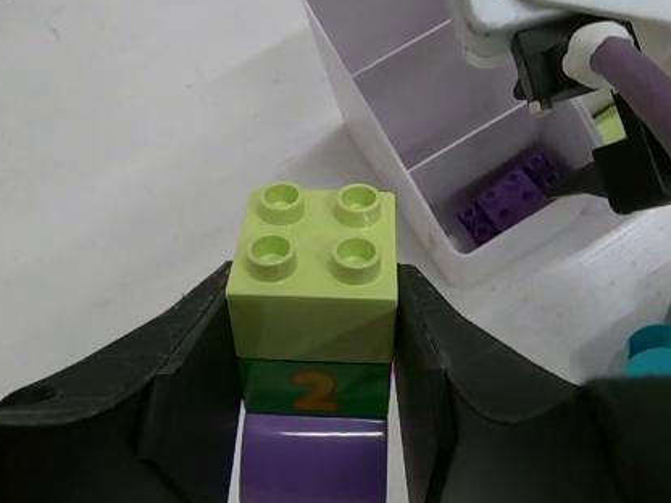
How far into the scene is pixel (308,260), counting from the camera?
About 12.2 cm from the camera.
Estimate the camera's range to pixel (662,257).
The depth is 37.0 cm.
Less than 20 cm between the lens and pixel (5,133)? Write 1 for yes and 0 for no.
0
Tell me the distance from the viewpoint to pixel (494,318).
Somewhere near 37.2 cm.
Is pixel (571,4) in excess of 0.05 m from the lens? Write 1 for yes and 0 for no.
1
